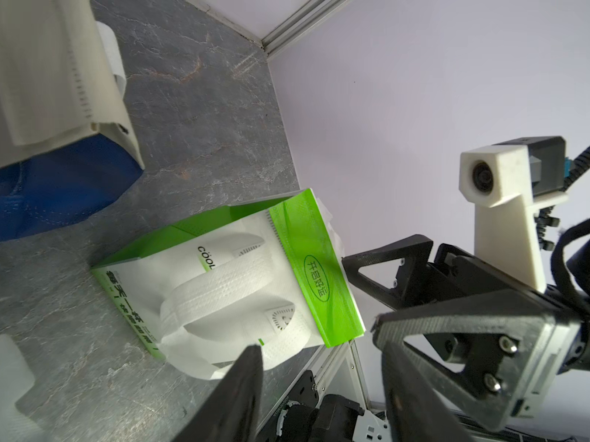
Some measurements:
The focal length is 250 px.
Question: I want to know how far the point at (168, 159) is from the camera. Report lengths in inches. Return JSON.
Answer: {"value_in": 15.3}

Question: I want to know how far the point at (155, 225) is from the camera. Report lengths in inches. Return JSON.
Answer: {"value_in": 14.0}

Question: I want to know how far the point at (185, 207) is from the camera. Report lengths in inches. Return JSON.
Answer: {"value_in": 15.5}

